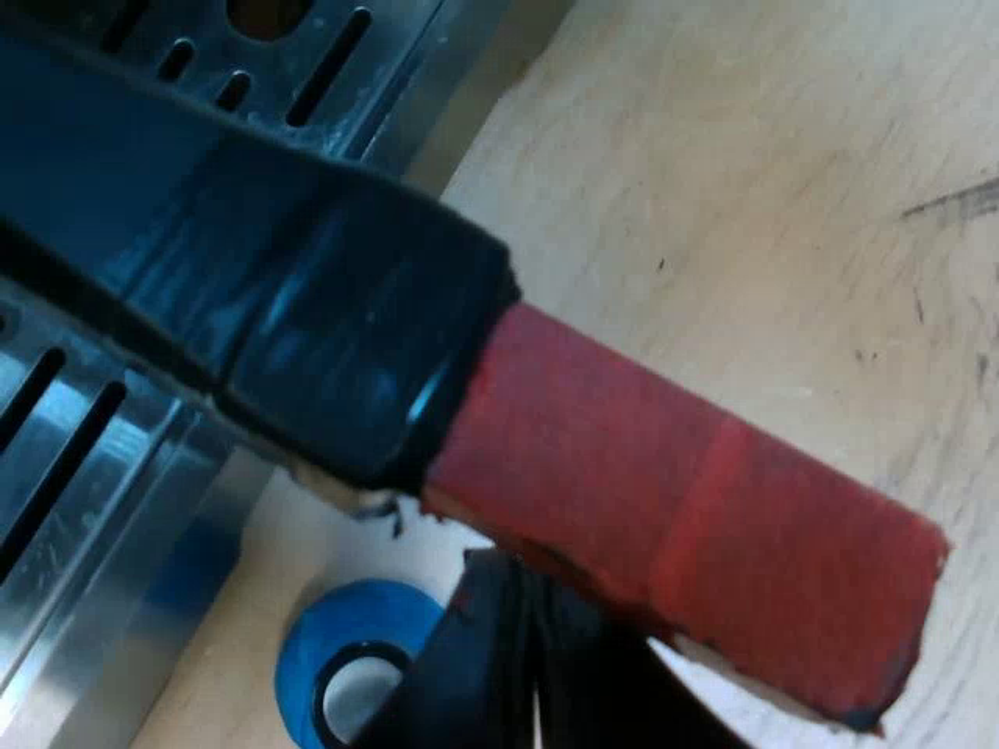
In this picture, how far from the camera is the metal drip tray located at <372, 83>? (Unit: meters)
0.244

